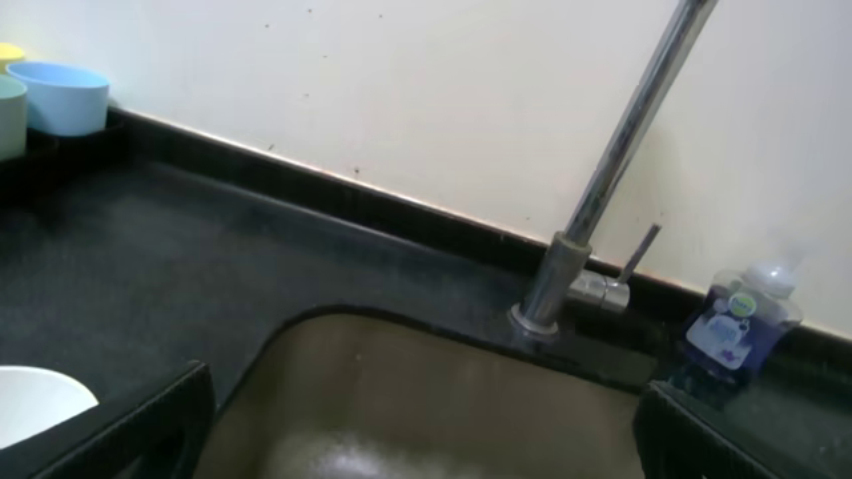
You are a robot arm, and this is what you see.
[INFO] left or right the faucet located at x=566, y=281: Right
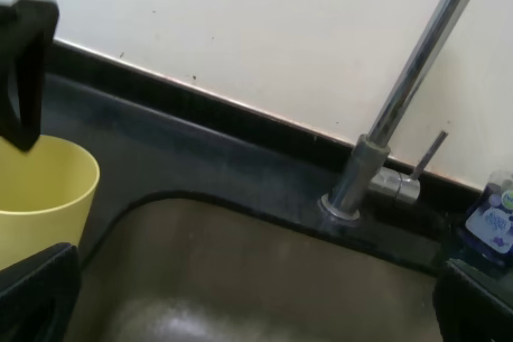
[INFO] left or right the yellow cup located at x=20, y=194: Left
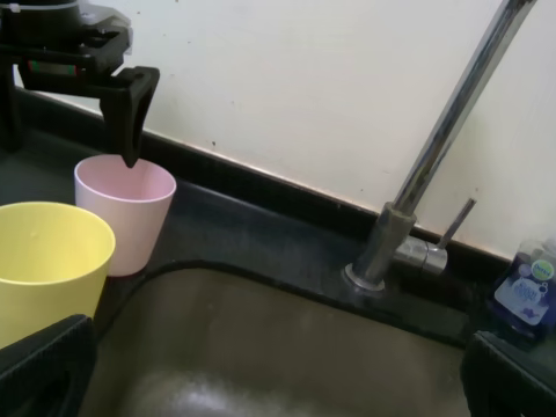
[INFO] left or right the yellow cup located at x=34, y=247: Left
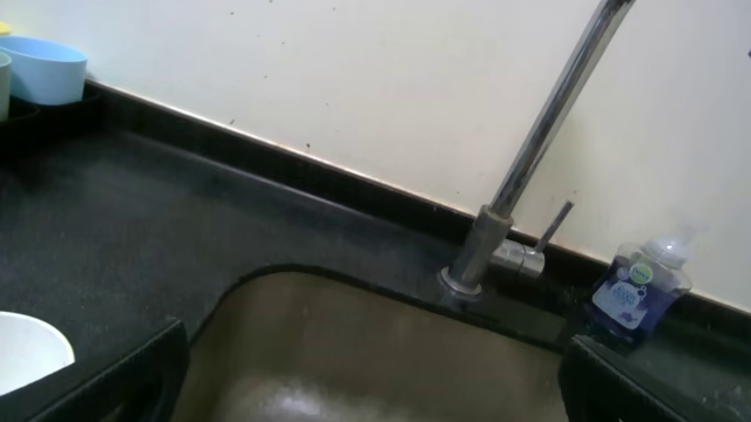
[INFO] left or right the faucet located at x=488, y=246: Right
